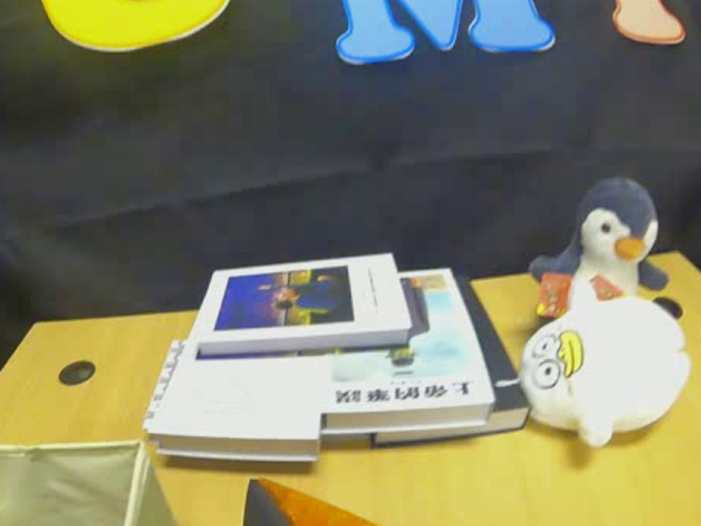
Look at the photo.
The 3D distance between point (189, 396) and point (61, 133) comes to 51.3 cm.
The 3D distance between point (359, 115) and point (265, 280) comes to 31.3 cm.
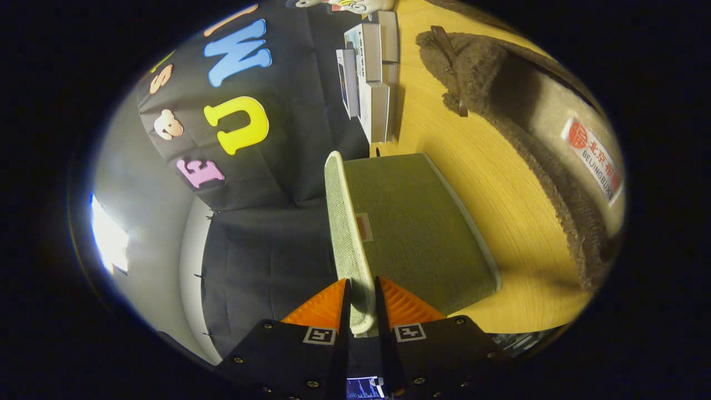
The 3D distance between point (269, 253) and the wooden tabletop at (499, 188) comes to 105.7 cm.
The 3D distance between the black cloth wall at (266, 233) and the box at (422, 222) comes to 102.5 cm.
